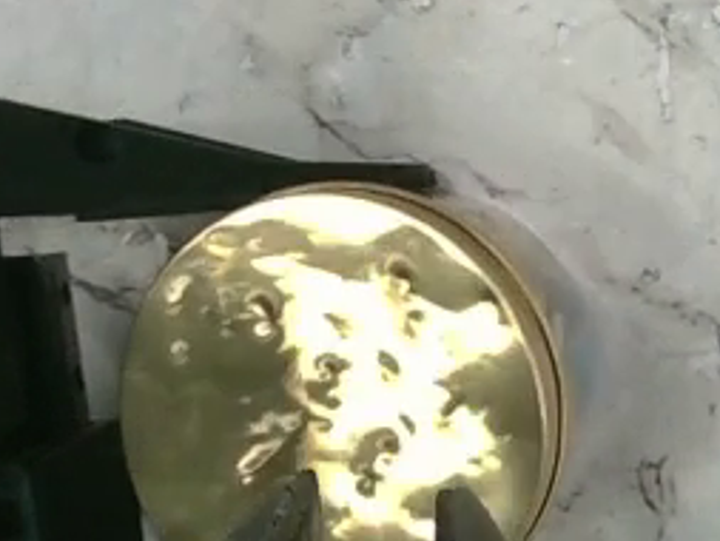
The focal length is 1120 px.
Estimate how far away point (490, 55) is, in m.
0.246
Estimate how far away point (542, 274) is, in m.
0.251
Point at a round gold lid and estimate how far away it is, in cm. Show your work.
Position in the image: (342, 337)
Edge pixels: (142, 304), (538, 506)
Span in pixels = √((538 - 142)² + (506 - 304)²) = 445 px
Real span ≈ 8.1 cm
Depth = focal length · real span / span in pixels = 1120 · 8.1 / 445 = 20.4 cm
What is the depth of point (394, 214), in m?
0.192
